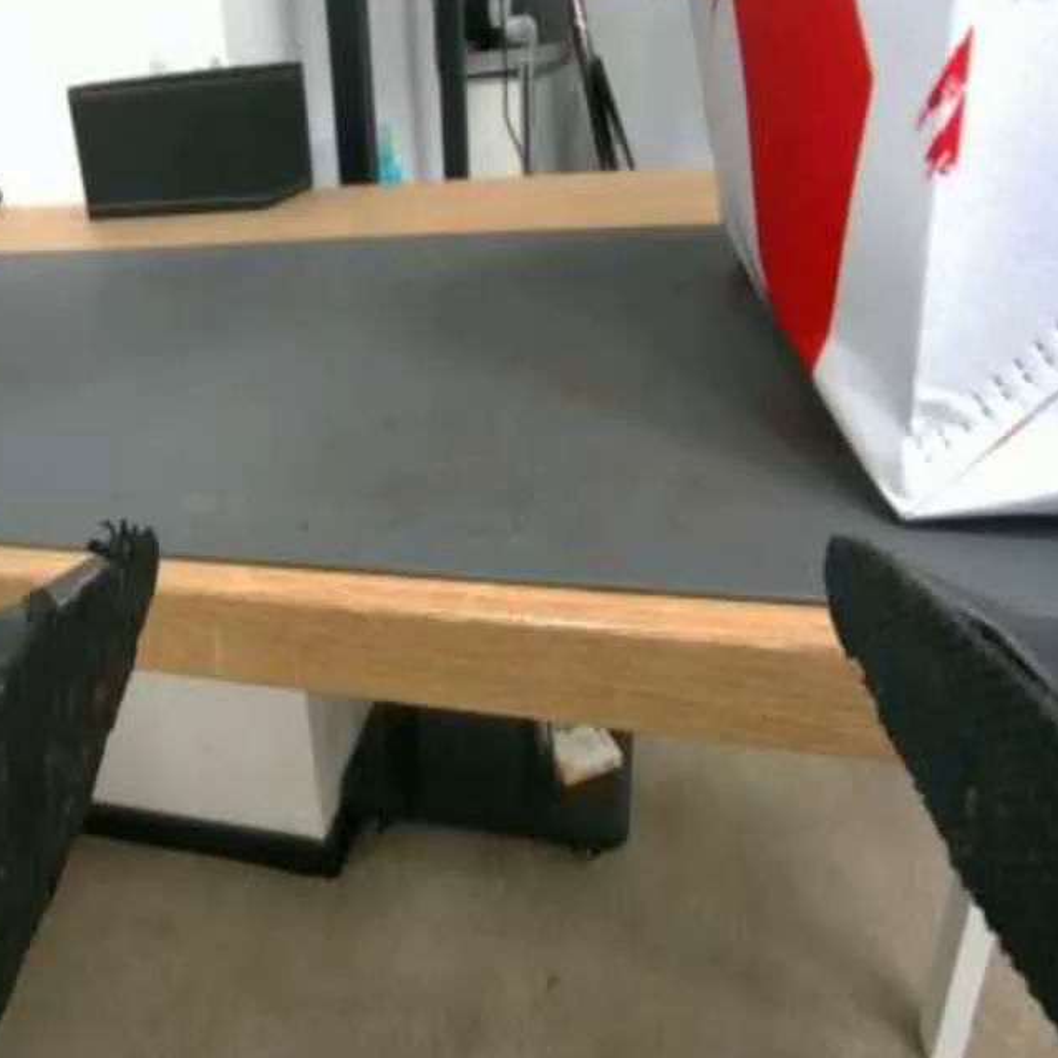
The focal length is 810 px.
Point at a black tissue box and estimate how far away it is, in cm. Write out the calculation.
Location: (186, 140)
Opposite edges: (78, 152), (307, 131)
Span in pixels = √((307 − 78)² + (152 − 131)²) = 230 px
True span ≈ 23.0 cm
Depth = focal length × true span / span in pixels = 810 × 23.0 / 230 = 81.0 cm
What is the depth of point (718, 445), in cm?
29.3
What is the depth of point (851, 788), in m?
1.273
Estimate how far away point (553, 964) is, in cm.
109.1
